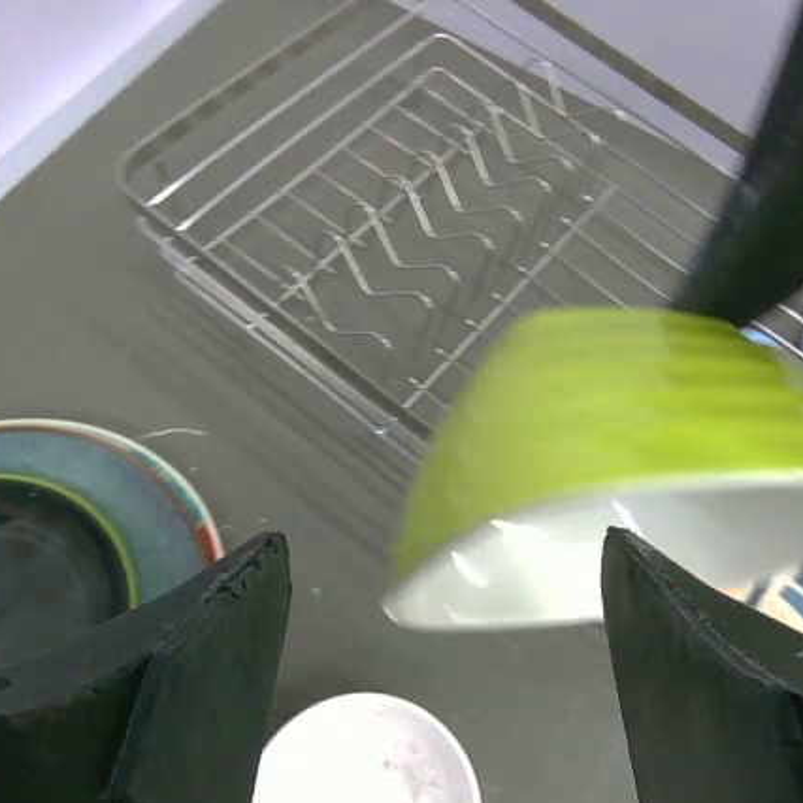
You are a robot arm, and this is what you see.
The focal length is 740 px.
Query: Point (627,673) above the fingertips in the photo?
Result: no
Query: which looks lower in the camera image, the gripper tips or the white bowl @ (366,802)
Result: the white bowl @ (366,802)
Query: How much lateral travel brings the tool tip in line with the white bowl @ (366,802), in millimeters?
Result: left 36 millimeters
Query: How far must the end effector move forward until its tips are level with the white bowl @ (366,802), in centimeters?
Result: ~2.0 centimeters
